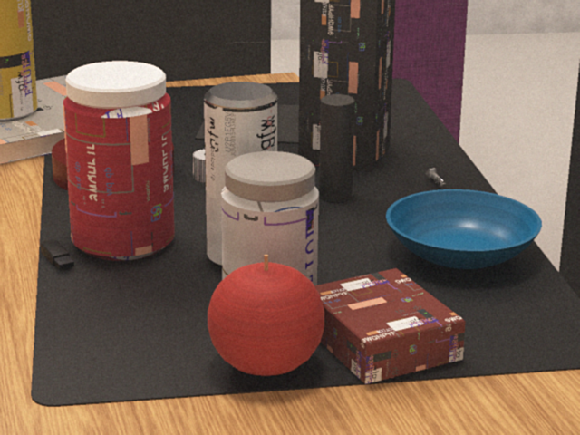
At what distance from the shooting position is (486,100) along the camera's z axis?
3749 millimetres

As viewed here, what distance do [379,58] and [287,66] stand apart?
2.91m

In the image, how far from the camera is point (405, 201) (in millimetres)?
1037

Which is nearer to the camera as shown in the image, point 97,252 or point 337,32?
point 97,252

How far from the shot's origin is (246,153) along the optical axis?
0.94 meters

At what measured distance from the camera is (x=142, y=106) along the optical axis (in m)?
0.96

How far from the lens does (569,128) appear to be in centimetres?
353.3

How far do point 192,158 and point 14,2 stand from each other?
0.702 feet

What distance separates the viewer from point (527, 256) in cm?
101.1

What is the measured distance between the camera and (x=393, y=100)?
136.1 cm

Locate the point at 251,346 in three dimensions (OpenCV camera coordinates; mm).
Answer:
(-24, 79, 806)

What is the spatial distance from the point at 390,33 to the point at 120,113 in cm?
32.1

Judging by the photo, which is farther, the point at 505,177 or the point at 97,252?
the point at 505,177

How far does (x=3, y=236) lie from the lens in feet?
3.41

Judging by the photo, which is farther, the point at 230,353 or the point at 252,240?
the point at 252,240

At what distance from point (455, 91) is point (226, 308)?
5.067 feet

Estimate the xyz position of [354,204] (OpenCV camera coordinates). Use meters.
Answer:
(0.054, -0.011, 1.103)
